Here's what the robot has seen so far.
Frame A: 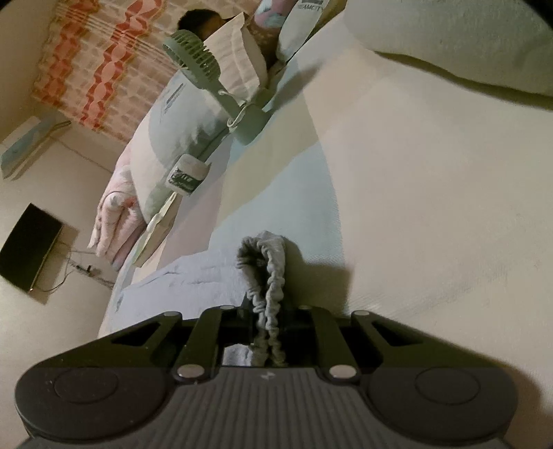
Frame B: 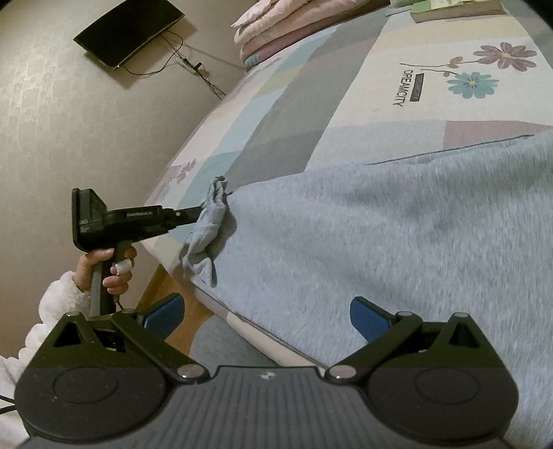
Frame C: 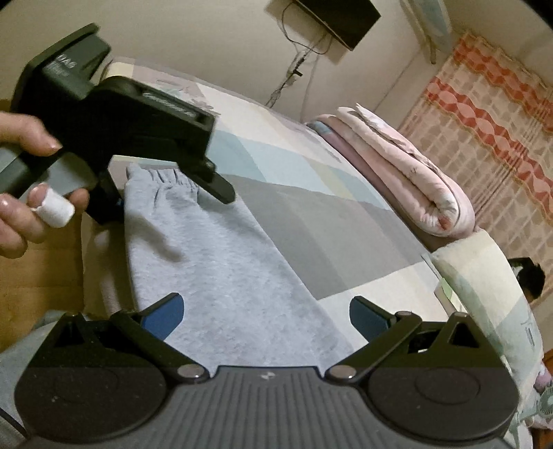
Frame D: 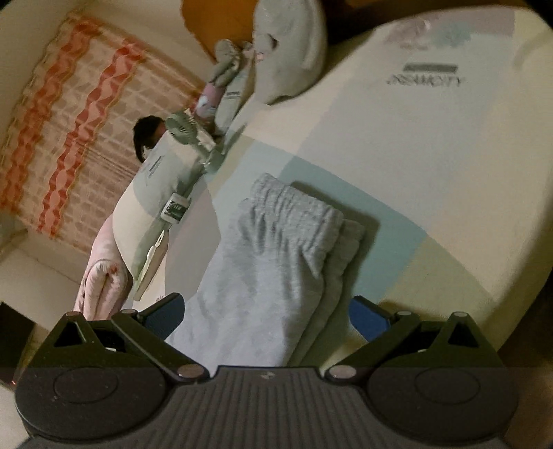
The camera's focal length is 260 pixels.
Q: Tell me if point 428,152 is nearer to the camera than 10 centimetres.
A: No
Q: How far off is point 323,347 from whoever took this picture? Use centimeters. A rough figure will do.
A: 17 centimetres, roughly.
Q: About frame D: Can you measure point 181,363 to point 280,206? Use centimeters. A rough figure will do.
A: It's about 18 centimetres.
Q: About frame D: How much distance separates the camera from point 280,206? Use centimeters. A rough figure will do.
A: It's 22 centimetres away.
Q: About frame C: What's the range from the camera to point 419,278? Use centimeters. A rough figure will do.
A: The camera is 59 centimetres from point 419,278.
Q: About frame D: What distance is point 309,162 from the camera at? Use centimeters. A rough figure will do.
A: Somewhere near 30 centimetres.
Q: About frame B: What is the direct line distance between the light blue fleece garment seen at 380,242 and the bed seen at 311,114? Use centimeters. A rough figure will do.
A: Roughly 30 centimetres in a straight line.
